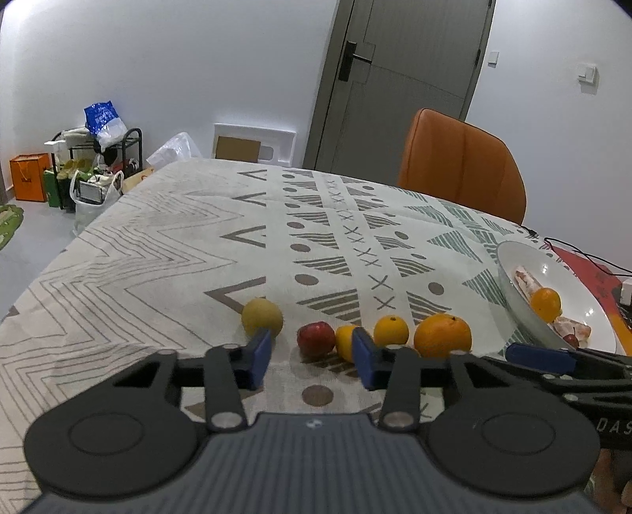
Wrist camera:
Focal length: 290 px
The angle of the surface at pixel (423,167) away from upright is 24 deg.
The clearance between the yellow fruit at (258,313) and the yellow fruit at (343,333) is 3.4 cm.
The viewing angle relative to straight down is 55 deg.
